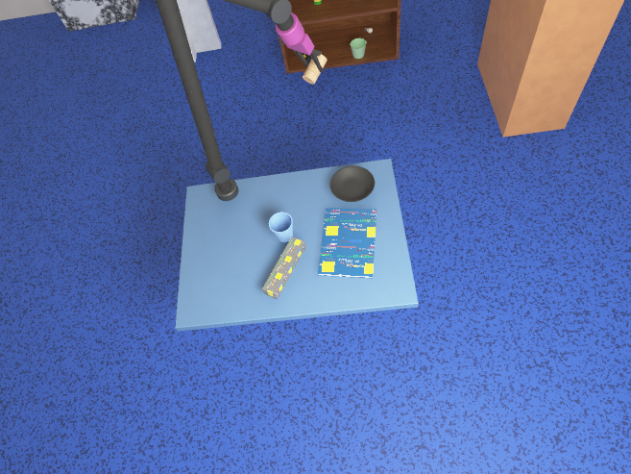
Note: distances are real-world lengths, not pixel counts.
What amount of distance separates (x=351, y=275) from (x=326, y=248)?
4.79 inches

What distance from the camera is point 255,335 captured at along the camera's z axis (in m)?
2.06

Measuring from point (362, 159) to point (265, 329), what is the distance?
1.01m

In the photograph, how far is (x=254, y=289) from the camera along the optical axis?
56.42 inches

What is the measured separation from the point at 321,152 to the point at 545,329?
1339mm

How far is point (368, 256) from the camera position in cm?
143.5

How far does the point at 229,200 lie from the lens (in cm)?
161.1

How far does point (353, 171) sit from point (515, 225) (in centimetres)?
97.7

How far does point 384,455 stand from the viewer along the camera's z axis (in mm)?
1758

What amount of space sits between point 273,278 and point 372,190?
42.4 centimetres

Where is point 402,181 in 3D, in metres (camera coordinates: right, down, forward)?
(0.427, -0.272, 2.381)

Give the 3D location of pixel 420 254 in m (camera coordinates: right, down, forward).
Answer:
(0.466, 0.078, 2.165)

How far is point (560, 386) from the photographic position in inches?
71.54

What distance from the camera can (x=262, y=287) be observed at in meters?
1.39

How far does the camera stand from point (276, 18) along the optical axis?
117.9 centimetres

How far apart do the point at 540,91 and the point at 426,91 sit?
625 millimetres

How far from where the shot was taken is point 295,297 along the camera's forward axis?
140.5 cm

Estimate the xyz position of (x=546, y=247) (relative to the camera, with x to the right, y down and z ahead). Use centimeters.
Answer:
(99.0, 4.7, 211.2)
